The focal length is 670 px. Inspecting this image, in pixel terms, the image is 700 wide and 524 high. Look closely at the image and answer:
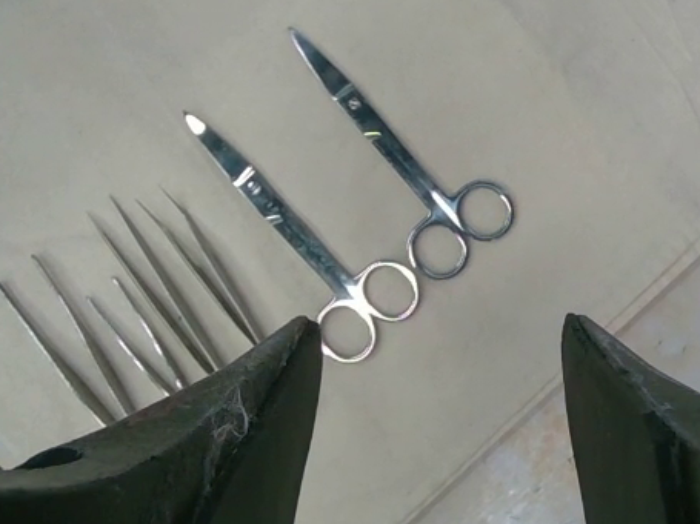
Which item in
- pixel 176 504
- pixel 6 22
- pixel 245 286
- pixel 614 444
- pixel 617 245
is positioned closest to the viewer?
pixel 176 504

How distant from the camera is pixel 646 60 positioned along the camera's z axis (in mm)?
286

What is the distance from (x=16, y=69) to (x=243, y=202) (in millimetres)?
124

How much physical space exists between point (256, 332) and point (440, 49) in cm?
15.3

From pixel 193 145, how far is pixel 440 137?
0.370 ft

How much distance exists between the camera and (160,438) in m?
0.087

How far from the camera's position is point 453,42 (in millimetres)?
301

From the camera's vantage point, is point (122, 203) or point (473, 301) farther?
point (122, 203)

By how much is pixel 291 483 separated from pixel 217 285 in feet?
0.632

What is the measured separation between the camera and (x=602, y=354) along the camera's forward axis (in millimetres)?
112

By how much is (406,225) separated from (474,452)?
0.105 meters

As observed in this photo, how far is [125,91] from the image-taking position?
1.058 ft

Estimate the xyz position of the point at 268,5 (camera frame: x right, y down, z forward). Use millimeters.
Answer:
(-37, -120, 315)

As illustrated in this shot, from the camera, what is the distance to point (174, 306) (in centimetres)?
31.3

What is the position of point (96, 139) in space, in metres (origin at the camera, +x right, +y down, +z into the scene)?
(-0.114, -0.057, 0.323)

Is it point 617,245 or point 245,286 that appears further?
point 245,286

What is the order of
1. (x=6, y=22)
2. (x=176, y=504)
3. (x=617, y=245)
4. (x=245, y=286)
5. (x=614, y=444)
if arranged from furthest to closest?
1. (x=6, y=22)
2. (x=245, y=286)
3. (x=617, y=245)
4. (x=614, y=444)
5. (x=176, y=504)

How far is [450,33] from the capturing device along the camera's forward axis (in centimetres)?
30.1

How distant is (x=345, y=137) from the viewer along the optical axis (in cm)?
30.6

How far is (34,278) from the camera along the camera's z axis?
1.061 ft

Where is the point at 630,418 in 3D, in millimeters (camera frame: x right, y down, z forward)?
(40, 22, 90)

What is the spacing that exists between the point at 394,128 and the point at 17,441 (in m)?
0.216

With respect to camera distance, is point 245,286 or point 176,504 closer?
point 176,504
